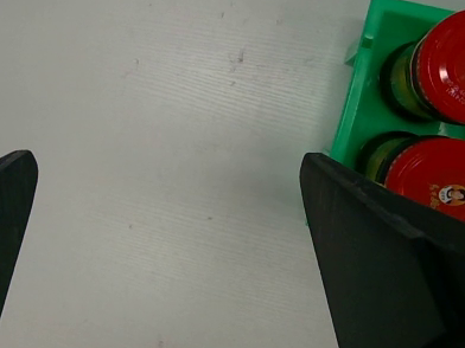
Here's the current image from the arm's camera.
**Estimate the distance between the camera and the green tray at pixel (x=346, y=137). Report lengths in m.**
0.322 meters

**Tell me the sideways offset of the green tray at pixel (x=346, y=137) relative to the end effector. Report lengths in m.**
0.117 meters right

